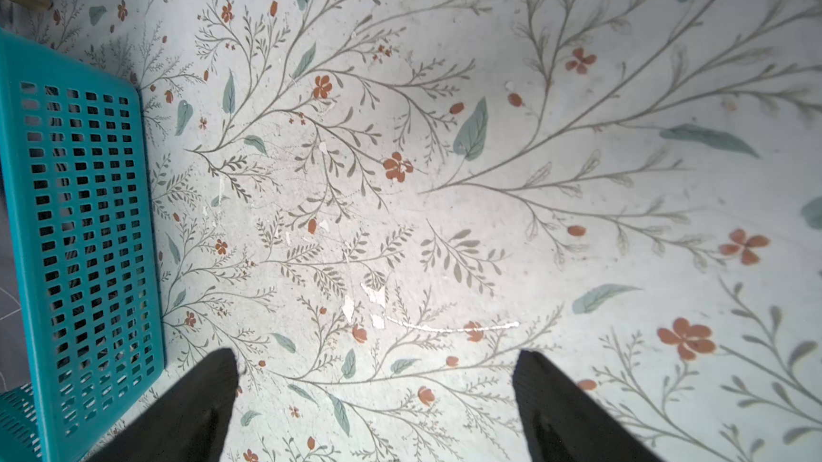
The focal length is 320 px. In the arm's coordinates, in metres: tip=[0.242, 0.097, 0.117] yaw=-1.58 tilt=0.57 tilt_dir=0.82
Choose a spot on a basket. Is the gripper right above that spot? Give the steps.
Basket: at (66, 110)
Going straight down, the gripper lands at: (458, 260)
Error right in the picture ≈ -0.280 m
Error up in the picture ≈ 0.086 m
Picture right, in the arm's axes = (cos(yaw), sin(yaw)) = (cos(-1.58), sin(-1.58)) = (-0.009, -1.000)
Picture up, in the arm's axes = (-sin(yaw), cos(yaw)) = (1.000, -0.009)
Move = error right × picture right + error up × picture up = -0.280 × (-0.009, -1.000) + 0.086 × (1.000, -0.009) = (0.089, 0.279) m
New position = tip + move = (0.242, 0.097) + (0.089, 0.279) = (0.331, 0.376) m
Length of the move = √(0.089² + 0.279²) = 0.293 m
Lined up (within 0.02 m)? 0.293 ≥ 0.02, so no
